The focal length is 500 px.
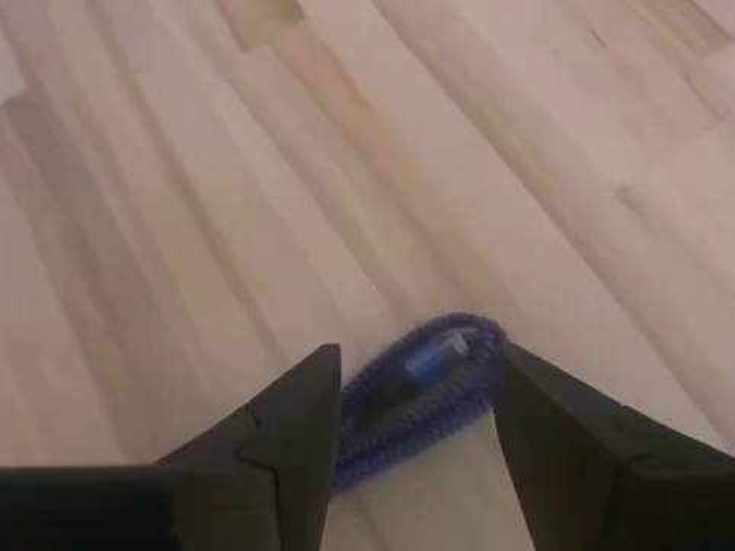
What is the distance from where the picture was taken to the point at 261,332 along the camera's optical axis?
5.86 inches

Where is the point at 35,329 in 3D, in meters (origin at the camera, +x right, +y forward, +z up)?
(-0.102, 0.153, -0.017)

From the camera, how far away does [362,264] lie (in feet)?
0.501

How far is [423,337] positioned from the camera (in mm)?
137

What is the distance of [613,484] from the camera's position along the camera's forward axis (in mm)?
62

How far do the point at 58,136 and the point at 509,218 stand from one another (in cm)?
15.3

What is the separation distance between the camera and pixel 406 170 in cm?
16.0

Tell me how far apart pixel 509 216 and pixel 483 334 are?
0.041 metres

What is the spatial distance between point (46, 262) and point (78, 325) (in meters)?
0.024

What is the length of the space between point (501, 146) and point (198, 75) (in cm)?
10.7

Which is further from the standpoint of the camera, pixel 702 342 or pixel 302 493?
pixel 702 342

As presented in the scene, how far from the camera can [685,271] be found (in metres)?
0.146

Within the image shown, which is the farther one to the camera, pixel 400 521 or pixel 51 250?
pixel 51 250

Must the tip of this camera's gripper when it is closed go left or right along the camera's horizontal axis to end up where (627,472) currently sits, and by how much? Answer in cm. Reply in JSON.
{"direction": "right", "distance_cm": 1.9}

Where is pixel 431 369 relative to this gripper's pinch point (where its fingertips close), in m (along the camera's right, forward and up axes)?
(0.005, 0.023, -0.006)

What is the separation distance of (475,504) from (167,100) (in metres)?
0.161

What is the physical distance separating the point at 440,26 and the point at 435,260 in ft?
0.282

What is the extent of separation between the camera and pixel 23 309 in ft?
0.508

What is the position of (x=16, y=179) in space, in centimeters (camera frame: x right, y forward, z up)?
(-11.8, 16.7, 3.2)

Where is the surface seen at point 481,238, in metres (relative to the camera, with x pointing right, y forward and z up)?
(0.035, 0.153, 0.012)

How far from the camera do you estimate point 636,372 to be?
0.459 ft

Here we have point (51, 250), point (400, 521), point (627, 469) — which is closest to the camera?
point (627, 469)

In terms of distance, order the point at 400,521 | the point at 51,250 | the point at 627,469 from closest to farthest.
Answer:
the point at 627,469 → the point at 400,521 → the point at 51,250

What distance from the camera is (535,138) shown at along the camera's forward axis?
0.526 ft

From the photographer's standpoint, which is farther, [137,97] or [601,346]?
[137,97]

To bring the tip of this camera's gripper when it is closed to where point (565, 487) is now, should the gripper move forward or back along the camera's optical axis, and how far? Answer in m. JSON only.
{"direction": "back", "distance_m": 0.035}

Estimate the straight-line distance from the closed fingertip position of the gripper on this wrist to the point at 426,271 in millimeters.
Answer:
47
